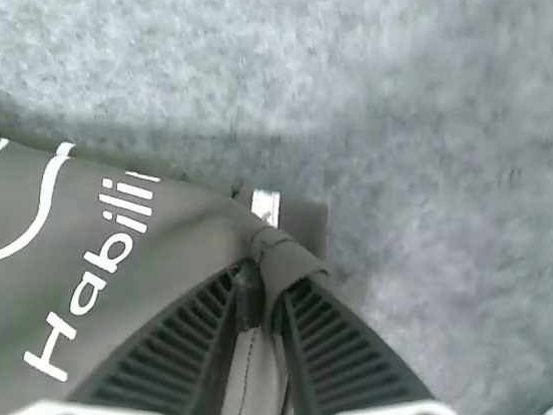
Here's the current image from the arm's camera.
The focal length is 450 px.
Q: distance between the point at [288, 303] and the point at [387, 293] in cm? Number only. 8.2
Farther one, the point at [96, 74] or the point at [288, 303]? point at [96, 74]
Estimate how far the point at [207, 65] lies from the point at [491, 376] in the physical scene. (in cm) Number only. 17.2
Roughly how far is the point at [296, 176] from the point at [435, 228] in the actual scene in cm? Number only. 6.0
